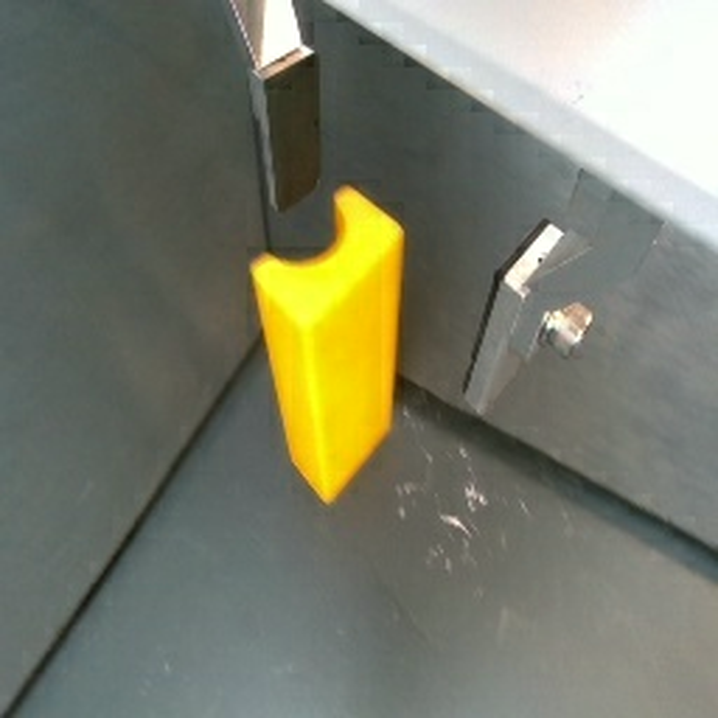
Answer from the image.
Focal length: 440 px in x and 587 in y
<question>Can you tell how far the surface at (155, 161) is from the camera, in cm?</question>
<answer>22</answer>
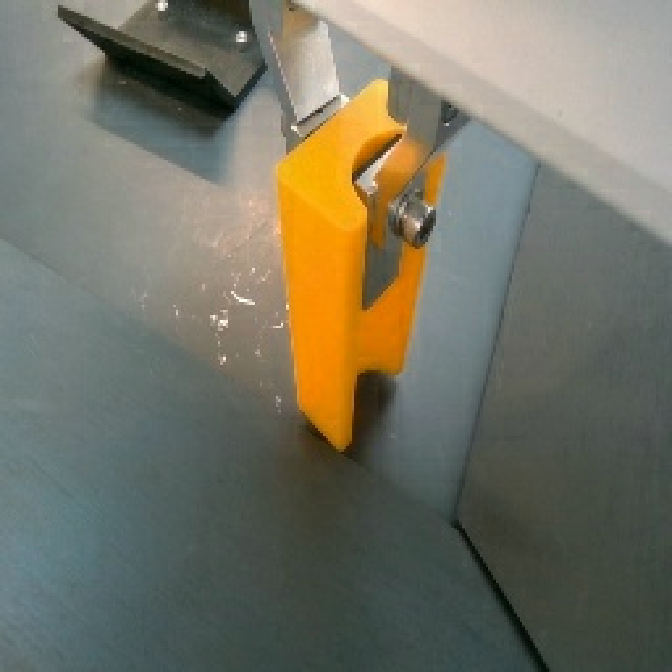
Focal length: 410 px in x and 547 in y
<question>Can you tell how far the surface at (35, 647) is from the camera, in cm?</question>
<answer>8</answer>
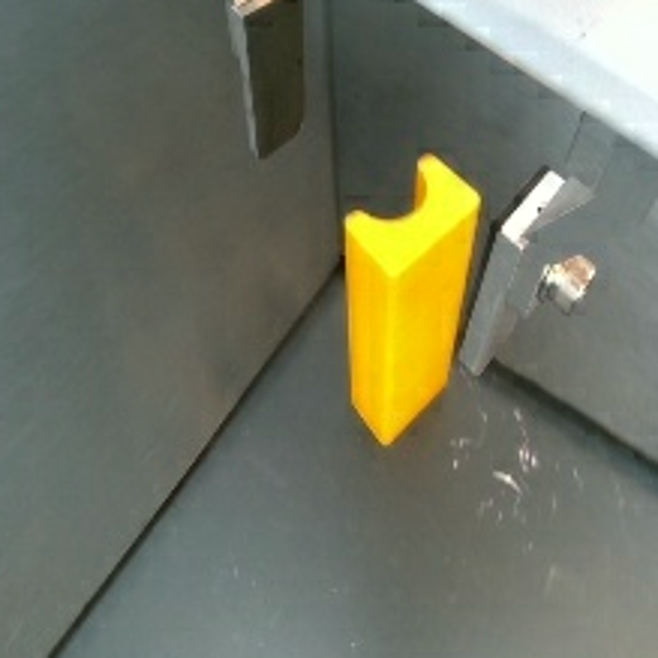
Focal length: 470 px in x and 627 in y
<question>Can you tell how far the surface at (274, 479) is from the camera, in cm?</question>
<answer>24</answer>
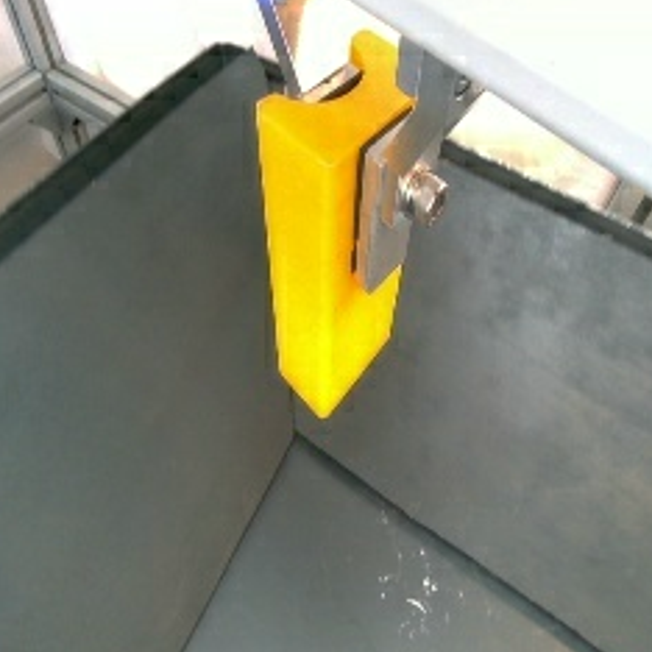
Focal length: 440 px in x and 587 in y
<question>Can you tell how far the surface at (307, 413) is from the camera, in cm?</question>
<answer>36</answer>
